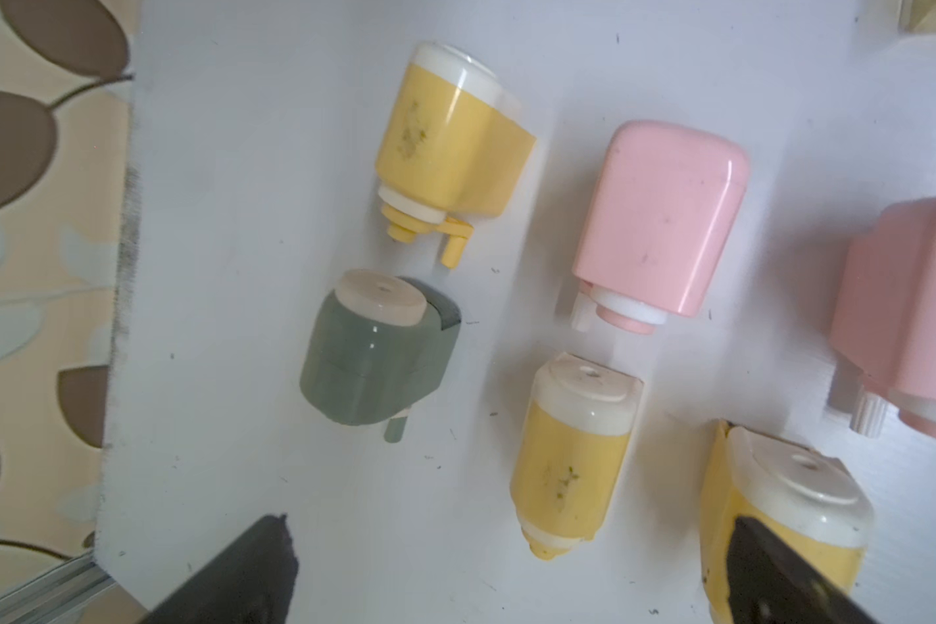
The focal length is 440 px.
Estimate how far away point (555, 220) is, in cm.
25.7
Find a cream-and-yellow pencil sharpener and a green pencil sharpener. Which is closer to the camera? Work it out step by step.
Cream-and-yellow pencil sharpener: pixel (455, 150), depth ≈ 19.6 cm
Green pencil sharpener: pixel (385, 329), depth ≈ 21.9 cm
Compare the depths: 19.6 < 21.9
Closer to the camera: cream-and-yellow pencil sharpener
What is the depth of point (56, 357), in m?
0.418
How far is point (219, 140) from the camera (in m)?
0.353
